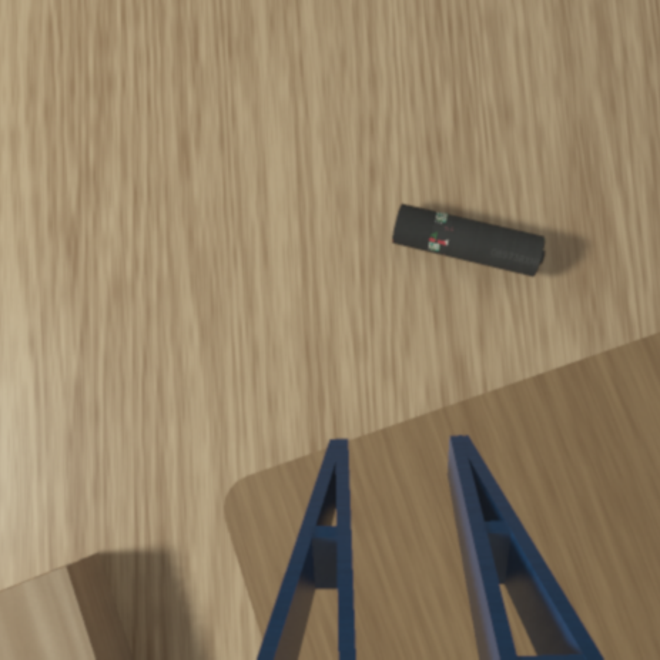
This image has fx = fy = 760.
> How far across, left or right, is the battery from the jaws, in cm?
For the battery: 3.4 cm to the right.
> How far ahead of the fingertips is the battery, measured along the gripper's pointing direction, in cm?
12.0 cm or so.
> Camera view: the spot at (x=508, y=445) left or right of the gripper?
My answer: right.
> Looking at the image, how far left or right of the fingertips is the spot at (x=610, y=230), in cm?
I'd say 8.4 cm to the right.
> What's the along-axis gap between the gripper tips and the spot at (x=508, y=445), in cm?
8.6 cm forward.
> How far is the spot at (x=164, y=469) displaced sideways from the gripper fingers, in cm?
Just about 7.2 cm to the left.
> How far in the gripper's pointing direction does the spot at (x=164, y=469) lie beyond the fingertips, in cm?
9.1 cm.
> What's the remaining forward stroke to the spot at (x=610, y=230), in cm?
Around 13.0 cm forward.
